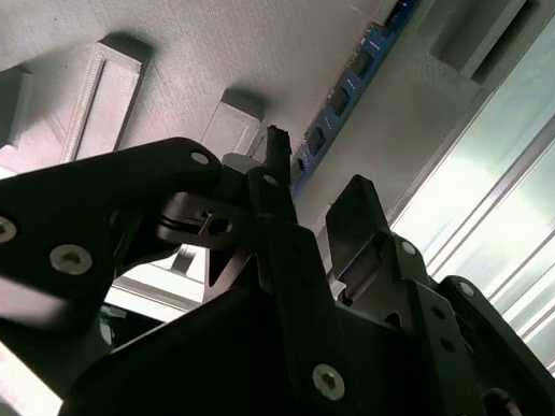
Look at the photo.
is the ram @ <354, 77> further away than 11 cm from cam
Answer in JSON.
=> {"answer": true}
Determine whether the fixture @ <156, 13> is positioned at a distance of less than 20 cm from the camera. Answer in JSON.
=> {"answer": true}
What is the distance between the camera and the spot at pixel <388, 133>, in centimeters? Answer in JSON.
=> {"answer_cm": 17.8}
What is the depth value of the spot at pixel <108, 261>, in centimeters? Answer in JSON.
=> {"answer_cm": 7.3}
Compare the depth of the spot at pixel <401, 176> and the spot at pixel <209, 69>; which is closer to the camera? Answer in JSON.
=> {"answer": "spot at pixel <209, 69>"}
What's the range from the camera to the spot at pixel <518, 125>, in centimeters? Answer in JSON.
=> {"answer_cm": 18.1}
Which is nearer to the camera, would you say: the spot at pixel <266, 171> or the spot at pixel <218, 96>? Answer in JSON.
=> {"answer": "spot at pixel <266, 171>"}
